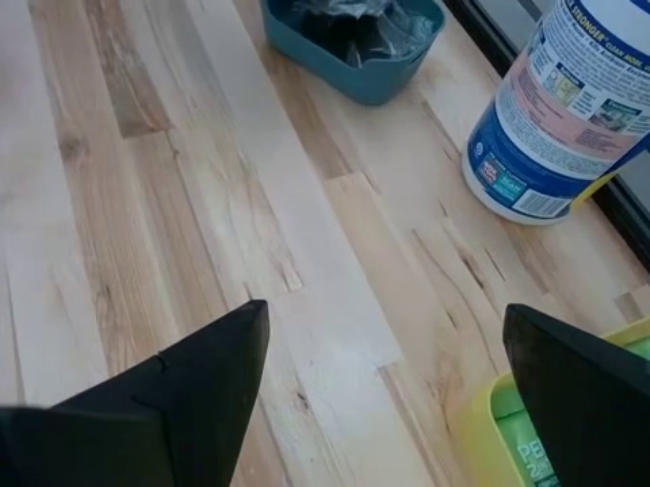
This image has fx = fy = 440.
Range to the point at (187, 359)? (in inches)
Roughly 2.9 in.

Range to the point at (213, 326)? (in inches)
Estimated at 3.5 in.

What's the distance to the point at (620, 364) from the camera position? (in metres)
0.070 m or so.

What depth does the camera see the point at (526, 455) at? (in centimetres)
Estimated at 25.4 cm.

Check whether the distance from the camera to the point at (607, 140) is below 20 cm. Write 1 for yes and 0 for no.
0

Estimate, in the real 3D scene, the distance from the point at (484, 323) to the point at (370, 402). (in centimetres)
About 10.2 cm.

